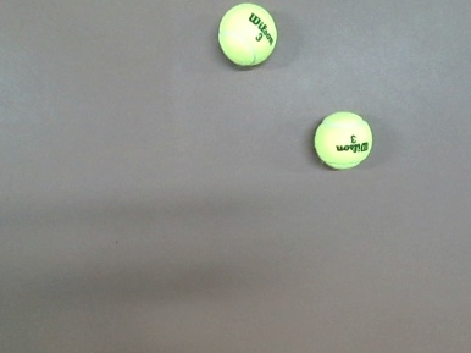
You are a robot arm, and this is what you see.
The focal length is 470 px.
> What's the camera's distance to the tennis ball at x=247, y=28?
around 525 mm
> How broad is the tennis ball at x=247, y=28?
around 65 mm
